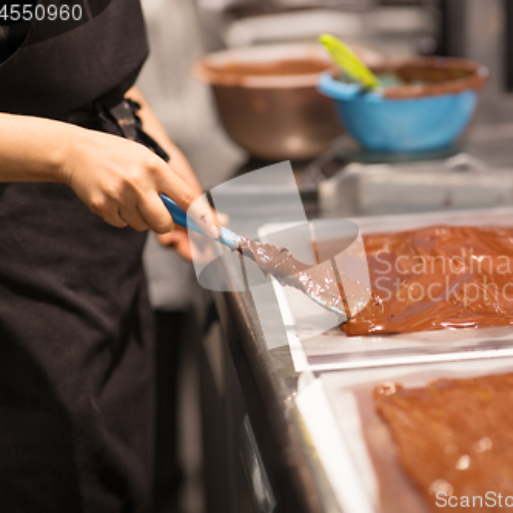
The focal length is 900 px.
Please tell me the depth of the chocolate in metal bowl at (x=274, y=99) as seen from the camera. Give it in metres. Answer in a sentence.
The estimated depth of the chocolate in metal bowl at (x=274, y=99) from the camera is 1.40 m.

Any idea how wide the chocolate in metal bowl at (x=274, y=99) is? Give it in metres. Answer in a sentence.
The real width of the chocolate in metal bowl at (x=274, y=99) is roughly 0.26 m.

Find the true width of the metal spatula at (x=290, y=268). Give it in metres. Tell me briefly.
The width of the metal spatula at (x=290, y=268) is 0.03 m.

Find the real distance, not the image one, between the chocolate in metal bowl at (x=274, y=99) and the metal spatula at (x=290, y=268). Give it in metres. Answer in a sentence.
The direct distance between the chocolate in metal bowl at (x=274, y=99) and the metal spatula at (x=290, y=268) works out to 0.50 m.

